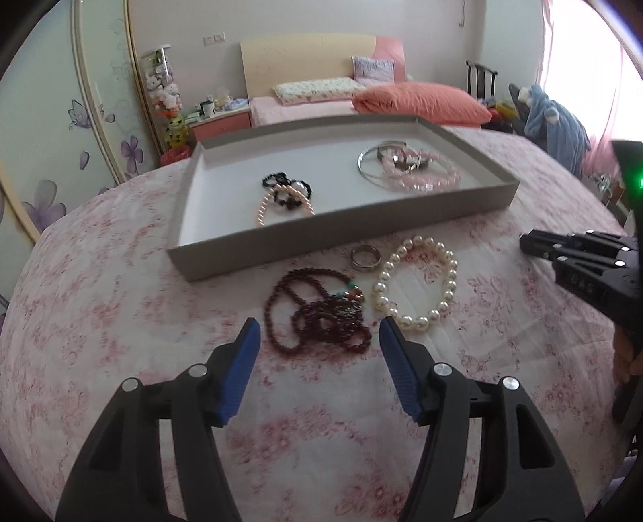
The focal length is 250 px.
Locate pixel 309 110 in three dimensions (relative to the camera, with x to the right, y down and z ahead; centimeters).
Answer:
(-6.9, -96.1, 135.2)

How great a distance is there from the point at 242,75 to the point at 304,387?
2228 mm

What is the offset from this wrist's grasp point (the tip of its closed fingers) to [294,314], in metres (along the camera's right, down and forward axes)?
(-0.015, -0.004, 0.013)

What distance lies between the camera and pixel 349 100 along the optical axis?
148.6 cm

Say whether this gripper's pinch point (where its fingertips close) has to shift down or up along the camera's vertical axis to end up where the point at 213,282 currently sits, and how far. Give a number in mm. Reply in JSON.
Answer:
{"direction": "up", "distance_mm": 21}

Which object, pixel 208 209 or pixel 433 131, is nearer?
pixel 208 209

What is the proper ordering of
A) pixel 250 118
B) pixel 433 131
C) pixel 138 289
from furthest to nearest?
pixel 250 118 → pixel 433 131 → pixel 138 289

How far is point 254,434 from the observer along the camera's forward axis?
0.326 feet

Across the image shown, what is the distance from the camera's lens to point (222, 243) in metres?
0.144

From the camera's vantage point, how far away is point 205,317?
0.475ft

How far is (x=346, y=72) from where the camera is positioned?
1.685m

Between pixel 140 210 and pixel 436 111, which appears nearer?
pixel 140 210

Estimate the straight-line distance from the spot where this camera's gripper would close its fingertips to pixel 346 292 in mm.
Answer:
28

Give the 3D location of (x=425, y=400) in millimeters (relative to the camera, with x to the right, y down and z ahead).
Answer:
(33, 44, 64)

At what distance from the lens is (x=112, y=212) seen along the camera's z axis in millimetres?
241

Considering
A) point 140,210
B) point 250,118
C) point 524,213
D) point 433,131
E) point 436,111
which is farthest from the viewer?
point 250,118

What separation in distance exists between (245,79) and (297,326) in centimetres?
213.4

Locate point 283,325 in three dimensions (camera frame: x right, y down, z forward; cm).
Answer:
(-2.2, 3.7, 14.1)

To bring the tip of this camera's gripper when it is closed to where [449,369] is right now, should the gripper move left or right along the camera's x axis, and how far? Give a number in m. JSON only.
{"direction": "right", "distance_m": 0.046}

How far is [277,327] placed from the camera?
141 mm

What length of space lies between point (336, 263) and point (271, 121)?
4.577 ft

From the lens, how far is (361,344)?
0.130 m

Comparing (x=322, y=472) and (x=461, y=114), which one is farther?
(x=461, y=114)

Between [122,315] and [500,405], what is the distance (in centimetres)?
23.0

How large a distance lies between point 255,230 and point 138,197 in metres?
0.242

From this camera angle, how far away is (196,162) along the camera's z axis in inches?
9.56

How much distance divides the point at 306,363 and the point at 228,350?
2.04 inches
